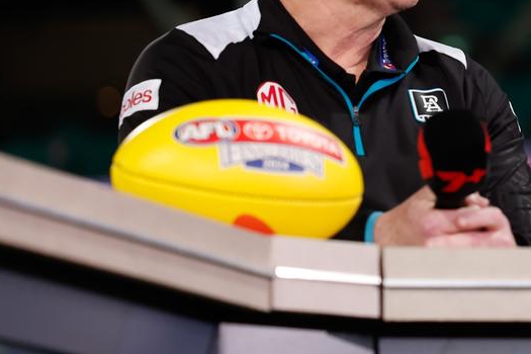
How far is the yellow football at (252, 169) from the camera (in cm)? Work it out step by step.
Edges: (128, 134), (362, 202)
Real size ~ 23.8 cm
Apparent size = sqrt((362 - 128)**2 + (202 - 134)**2) = 244 px
Focal length ~ 3580 px
Distance from the camera = focal length * real size / apparent size = 3580 * 23.8 / 244 = 349.2 cm
